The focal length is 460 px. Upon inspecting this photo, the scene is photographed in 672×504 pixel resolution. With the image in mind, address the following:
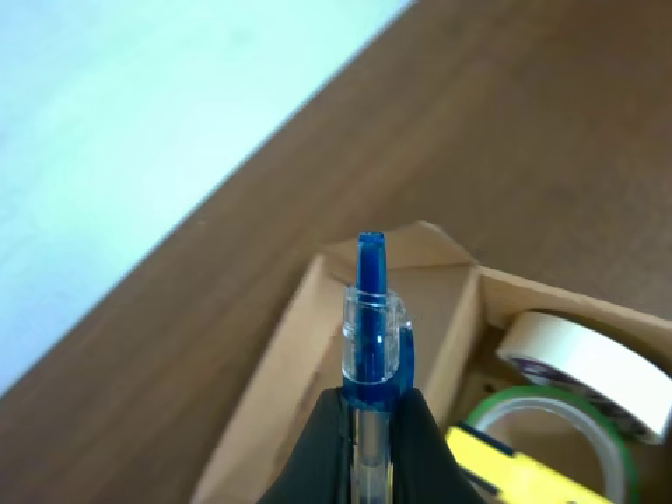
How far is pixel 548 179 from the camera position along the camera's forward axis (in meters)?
0.349

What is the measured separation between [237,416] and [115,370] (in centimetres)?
15.7

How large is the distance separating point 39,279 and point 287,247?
0.207 m

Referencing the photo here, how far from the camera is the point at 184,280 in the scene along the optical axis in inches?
17.06

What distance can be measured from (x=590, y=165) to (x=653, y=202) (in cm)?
5.4

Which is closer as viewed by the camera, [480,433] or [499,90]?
[480,433]

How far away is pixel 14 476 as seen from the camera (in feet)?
1.329

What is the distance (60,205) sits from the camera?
0.378m

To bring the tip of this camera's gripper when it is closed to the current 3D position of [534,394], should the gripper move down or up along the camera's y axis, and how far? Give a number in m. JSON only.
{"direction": "down", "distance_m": 0.046}

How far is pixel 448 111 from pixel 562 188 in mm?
130

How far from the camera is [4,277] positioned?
1.259 feet

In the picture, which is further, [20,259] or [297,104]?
[297,104]

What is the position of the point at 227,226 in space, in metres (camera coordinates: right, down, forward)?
(-0.101, -0.025, 0.444)

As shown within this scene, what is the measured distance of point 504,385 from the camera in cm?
29.7

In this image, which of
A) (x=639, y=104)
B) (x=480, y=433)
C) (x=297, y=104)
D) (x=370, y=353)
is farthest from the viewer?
(x=297, y=104)

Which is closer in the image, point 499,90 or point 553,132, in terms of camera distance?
point 553,132

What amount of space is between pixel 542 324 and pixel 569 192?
0.153m

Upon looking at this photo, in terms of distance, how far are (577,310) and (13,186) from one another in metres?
0.384

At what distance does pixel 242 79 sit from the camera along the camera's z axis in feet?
1.360

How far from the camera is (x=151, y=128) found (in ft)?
1.272

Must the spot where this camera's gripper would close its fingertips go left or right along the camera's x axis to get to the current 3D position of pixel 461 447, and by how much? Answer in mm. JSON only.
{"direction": "right", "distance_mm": 56}

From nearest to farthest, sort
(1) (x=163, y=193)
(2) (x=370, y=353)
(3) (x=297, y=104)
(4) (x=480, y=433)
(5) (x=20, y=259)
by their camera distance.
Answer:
1. (2) (x=370, y=353)
2. (4) (x=480, y=433)
3. (5) (x=20, y=259)
4. (1) (x=163, y=193)
5. (3) (x=297, y=104)

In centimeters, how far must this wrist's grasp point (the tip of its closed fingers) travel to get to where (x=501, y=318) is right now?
22.0

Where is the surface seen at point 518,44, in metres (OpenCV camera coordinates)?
(0.176, -0.200, 0.419)

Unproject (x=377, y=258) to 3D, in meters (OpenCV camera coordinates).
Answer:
(0.008, 0.001, 0.086)

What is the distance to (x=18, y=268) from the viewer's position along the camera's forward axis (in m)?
0.387

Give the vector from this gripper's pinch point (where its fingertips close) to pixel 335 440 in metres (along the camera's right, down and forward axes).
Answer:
(-0.008, -0.004, -0.024)
